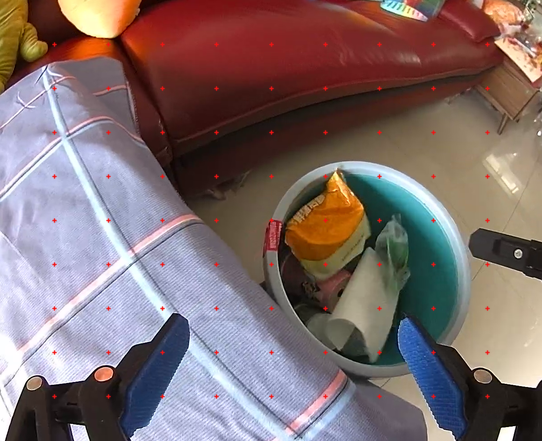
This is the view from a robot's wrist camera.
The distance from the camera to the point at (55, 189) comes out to 183 mm.
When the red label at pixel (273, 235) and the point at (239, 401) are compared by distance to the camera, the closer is the point at (239, 401).
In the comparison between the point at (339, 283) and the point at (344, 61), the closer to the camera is the point at (339, 283).
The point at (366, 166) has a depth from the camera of 303 mm.
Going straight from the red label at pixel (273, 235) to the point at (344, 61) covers 458 mm.
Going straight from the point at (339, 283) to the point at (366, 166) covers 139 mm.
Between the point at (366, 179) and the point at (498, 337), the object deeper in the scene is the point at (498, 337).
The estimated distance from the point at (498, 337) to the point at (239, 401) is 975 mm.
